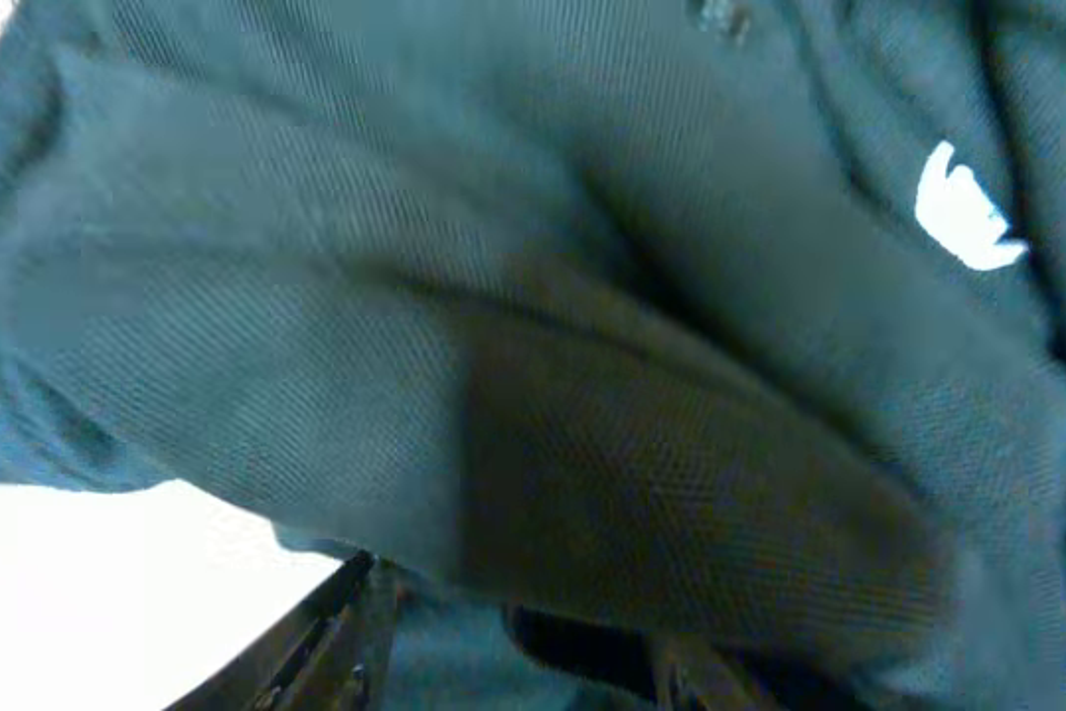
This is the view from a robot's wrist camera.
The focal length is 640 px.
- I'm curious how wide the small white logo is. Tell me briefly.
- About 1.1 cm, judging by the image.
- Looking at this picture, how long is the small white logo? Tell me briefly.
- It comes to about 1.9 cm.
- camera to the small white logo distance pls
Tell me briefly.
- About 9.9 cm.
